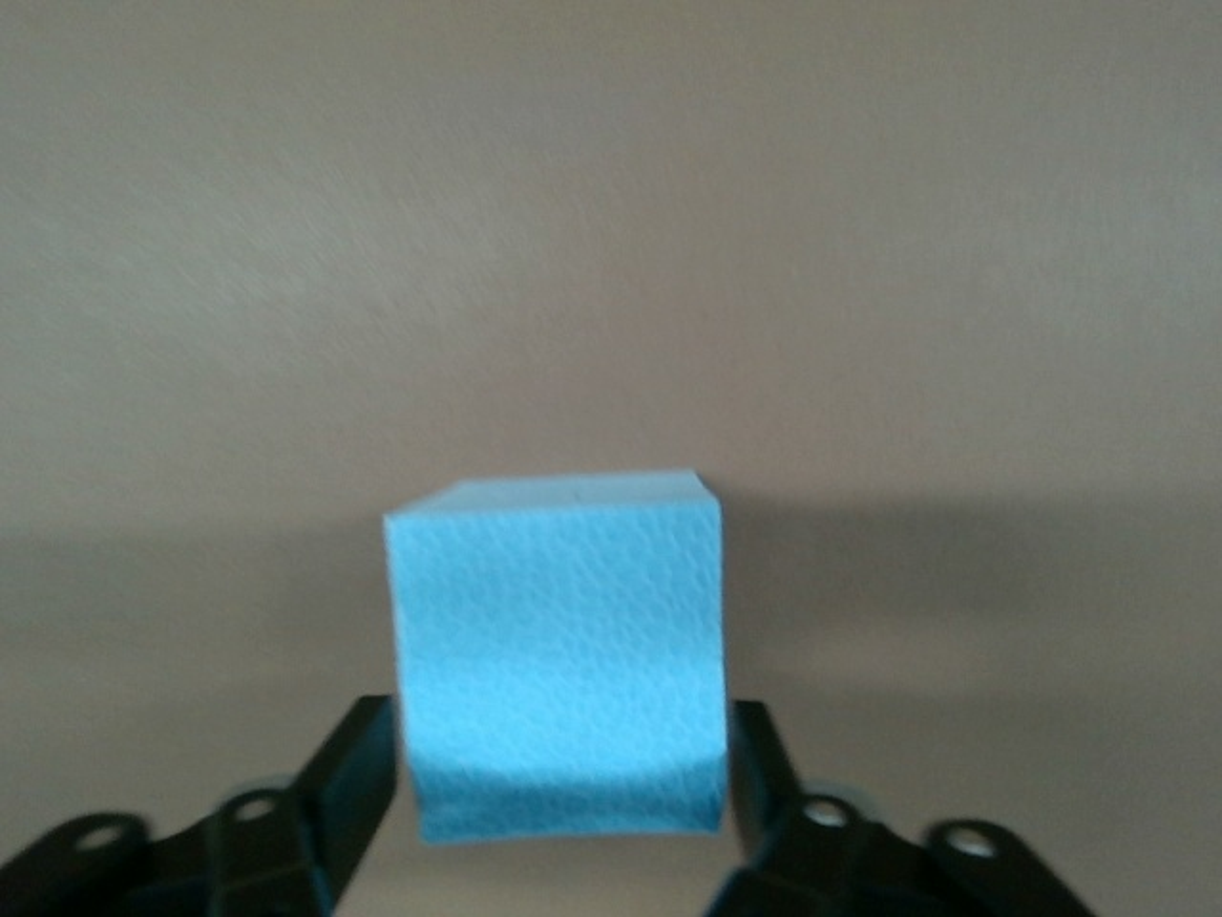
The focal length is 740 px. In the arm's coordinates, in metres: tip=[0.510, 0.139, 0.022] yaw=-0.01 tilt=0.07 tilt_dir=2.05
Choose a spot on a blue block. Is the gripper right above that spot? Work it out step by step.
Blue block: pixel (558, 650)
Going straight down, the gripper lands at: (567, 730)
Offset right in the image: about 0.002 m
Offset up in the image: about 0.029 m
Image right, in the arm's axes = (cos(yaw), sin(yaw)) = (cos(-0.01), sin(-0.01)) = (1.000, -0.010)
Image up, in the arm's axes = (-sin(yaw), cos(yaw)) = (0.010, 1.000)
Move = offset right * image right + offset up * image up = 0.002 * (1.000, -0.010) + 0.029 * (0.010, 1.000) = (0.002, 0.029) m
Goal = tip + move = (0.510, 0.139) + (0.002, 0.029) = (0.512, 0.168) m
Distance to move = sqrt(0.002^2 + 0.029^2) = 0.029 m
Lined up (within 0.02 m)? 0.029 >= 0.02, so no
